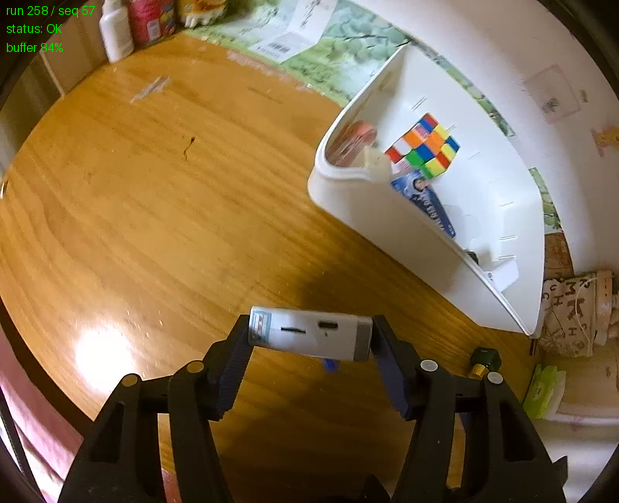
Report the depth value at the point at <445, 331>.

0.254 m

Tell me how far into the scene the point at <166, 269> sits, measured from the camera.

0.179 m

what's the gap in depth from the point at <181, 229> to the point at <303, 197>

0.035 m

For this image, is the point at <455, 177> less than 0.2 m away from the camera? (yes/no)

no

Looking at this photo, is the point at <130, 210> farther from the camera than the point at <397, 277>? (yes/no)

no

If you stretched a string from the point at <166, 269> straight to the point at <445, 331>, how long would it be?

0.313 m

